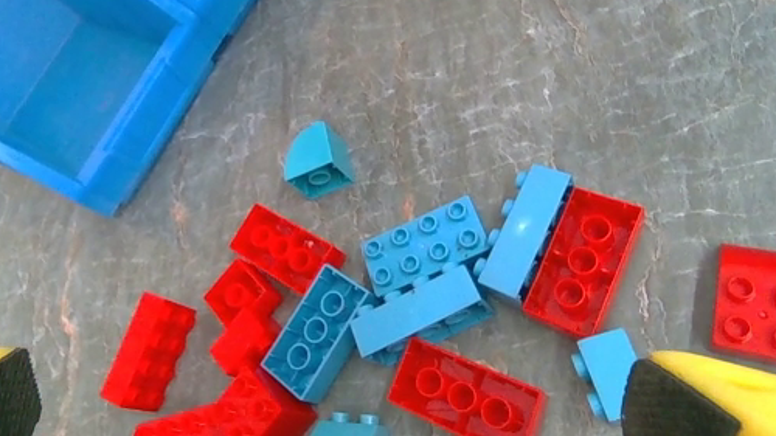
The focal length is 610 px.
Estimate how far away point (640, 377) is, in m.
0.089
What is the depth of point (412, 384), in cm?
28.5
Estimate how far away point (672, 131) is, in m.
0.299
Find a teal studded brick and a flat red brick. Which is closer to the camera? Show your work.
Teal studded brick: pixel (421, 242), depth ≈ 31.4 cm
Flat red brick: pixel (467, 396), depth ≈ 27.3 cm
Depths: 27.3 < 31.4
Closer: flat red brick
